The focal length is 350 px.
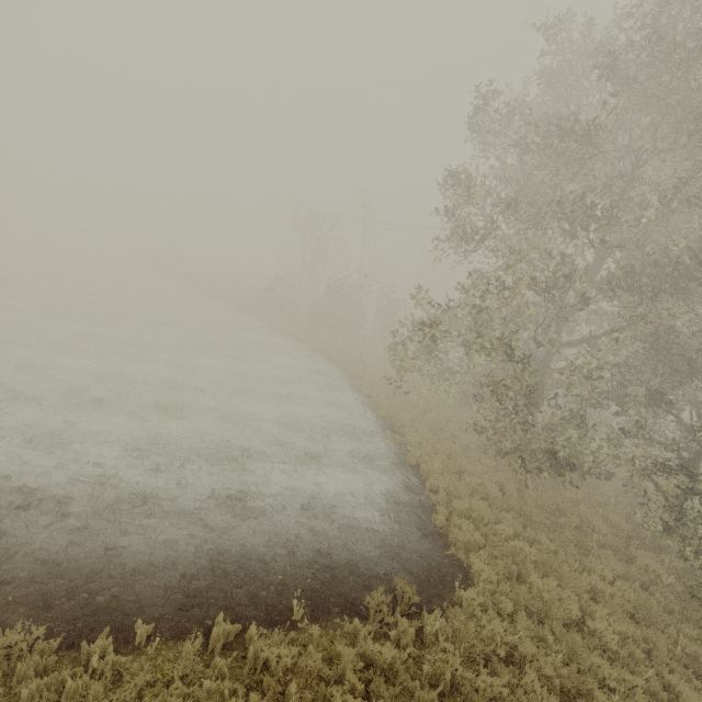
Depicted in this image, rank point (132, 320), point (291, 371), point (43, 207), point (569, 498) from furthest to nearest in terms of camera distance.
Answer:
1. point (43, 207)
2. point (132, 320)
3. point (291, 371)
4. point (569, 498)

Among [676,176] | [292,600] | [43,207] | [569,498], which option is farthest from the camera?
[43,207]

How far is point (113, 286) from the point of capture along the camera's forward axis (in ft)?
95.9

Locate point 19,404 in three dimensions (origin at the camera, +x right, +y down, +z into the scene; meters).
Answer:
(-9.90, 1.59, 10.47)

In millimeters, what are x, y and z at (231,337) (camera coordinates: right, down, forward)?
(-8159, -940, 24062)

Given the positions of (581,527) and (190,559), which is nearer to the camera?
(190,559)

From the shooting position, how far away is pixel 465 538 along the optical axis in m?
8.86

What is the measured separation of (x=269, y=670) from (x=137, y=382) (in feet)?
39.0

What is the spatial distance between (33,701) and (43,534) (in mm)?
3215

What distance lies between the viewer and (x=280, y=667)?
5.23 meters

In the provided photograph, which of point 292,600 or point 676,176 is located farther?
point 676,176

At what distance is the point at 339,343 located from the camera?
2755 centimetres

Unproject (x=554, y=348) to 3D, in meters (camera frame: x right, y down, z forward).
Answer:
(5.48, -0.07, 9.45)

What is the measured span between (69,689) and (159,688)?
3.47 feet

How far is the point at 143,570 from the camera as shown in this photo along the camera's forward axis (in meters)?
6.39

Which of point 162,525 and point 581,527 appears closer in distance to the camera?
point 162,525

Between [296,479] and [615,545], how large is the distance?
9.66 meters

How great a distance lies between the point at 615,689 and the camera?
6.54m

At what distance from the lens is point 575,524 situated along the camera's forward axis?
10.9 meters

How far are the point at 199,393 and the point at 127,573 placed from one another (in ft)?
29.0

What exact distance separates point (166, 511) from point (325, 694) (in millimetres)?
4901
